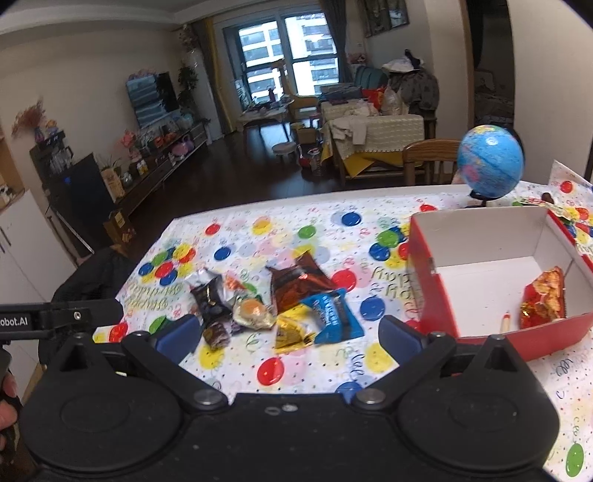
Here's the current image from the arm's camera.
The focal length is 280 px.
Calculate the distance from the point at column 80, row 296 to the point at column 259, row 182. (in metres) Leave out the unit.
2.23
How far does the point at column 131, row 56 lie from the point of view of this shot? (in metres) Leave out the unit.
2.53
Which is farther out, the point at column 175, row 110 or the point at column 111, row 204?
point at column 175, row 110
What's the as-the-crow-flies distance from the point at column 122, row 59 to the point at column 111, row 204? (in metres) Leave out the unit.
2.11
In this picture, how far from the camera is the point at column 259, row 182? (in metres) Leave out the unit.
2.63
What is the direct line distance between the point at column 131, row 56 and the point at column 175, row 110? (in metres) Leave out the unit.
1.23
Next: depth of the point at column 122, row 59 minus depth of the point at column 80, row 296. (in metres) Leave out the unit.
1.83
